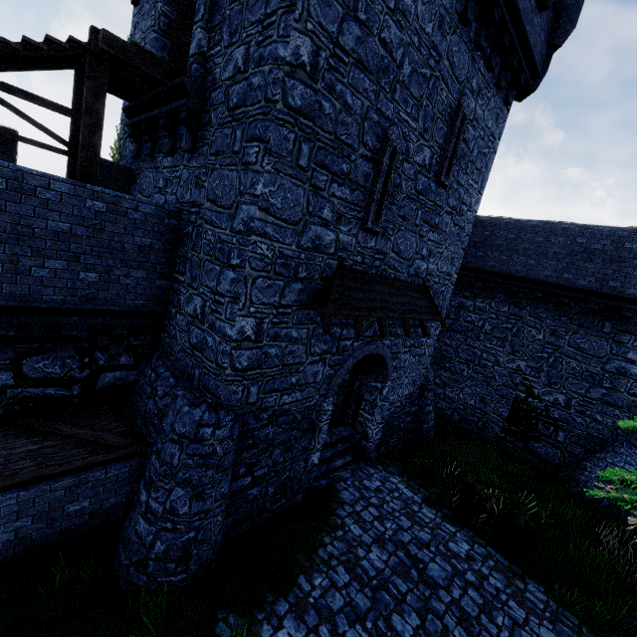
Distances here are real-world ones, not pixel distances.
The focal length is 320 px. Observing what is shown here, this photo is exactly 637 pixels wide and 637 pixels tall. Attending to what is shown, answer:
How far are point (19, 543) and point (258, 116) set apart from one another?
877cm

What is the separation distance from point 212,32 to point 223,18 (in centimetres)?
46

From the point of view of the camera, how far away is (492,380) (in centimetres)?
1575

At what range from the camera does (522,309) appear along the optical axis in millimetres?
14953

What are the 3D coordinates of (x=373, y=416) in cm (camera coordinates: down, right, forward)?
(349, 197, 1135)

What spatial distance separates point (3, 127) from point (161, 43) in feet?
15.7

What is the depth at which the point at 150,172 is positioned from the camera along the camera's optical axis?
930 centimetres

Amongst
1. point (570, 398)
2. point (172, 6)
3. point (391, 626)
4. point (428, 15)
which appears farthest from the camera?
point (570, 398)

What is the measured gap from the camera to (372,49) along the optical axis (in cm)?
639

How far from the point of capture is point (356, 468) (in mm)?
10711

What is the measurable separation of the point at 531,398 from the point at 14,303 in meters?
18.2

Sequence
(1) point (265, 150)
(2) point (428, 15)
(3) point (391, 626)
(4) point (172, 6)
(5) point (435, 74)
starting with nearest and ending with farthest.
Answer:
1. (1) point (265, 150)
2. (3) point (391, 626)
3. (2) point (428, 15)
4. (5) point (435, 74)
5. (4) point (172, 6)

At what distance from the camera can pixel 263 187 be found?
5746mm

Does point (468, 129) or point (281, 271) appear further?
point (468, 129)

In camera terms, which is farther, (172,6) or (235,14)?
(172,6)

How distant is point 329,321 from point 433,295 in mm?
6390

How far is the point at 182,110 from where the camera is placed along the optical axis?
703 centimetres

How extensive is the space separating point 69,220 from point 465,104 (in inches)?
410

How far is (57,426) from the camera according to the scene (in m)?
7.04

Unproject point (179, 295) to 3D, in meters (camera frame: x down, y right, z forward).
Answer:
(-0.57, -3.37, 7.73)

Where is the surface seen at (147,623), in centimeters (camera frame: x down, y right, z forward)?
(494, -276, 516)

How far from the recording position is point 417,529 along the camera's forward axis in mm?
8602
